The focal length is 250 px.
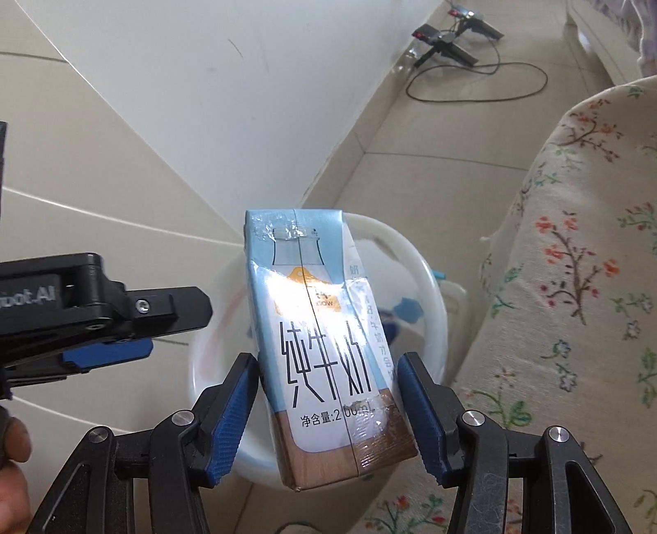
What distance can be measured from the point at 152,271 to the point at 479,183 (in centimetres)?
63.4

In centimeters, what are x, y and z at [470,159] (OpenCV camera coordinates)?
(36.0, -29.4, 55.7)

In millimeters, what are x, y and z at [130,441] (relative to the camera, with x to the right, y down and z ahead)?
(-56, 47, 51)

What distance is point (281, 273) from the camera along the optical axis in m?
0.113

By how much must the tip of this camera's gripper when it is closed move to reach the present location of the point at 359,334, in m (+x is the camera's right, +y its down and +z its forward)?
(0.012, -0.014, -0.024)

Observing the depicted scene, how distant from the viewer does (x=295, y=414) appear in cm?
8.5

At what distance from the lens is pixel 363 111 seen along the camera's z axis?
658 millimetres

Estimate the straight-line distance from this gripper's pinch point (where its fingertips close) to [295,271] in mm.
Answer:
44

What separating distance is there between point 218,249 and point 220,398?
267mm

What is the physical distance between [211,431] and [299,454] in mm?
33

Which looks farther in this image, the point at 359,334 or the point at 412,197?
the point at 412,197

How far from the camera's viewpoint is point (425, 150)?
628mm

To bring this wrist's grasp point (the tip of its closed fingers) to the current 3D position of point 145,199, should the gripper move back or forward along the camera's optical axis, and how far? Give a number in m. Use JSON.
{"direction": "forward", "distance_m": 0.093}

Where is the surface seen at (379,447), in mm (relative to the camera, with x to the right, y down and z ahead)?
(19, 62, 83)

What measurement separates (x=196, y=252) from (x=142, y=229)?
0.243ft

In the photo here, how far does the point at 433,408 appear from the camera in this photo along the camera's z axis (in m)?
0.070

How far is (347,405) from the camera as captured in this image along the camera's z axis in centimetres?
9.0

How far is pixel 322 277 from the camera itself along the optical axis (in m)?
0.115

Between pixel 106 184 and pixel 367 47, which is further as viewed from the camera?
pixel 367 47

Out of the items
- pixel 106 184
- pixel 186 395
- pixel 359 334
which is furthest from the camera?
pixel 186 395

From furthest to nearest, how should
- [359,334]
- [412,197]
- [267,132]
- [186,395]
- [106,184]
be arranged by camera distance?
[412,197]
[267,132]
[186,395]
[106,184]
[359,334]

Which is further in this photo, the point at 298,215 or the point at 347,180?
the point at 347,180

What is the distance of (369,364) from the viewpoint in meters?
0.099

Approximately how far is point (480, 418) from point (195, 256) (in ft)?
1.008

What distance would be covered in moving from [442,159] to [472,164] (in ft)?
0.261

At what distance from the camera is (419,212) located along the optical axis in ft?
1.792

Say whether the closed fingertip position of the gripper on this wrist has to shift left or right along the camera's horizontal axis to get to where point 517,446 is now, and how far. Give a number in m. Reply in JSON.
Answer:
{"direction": "right", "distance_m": 0.052}
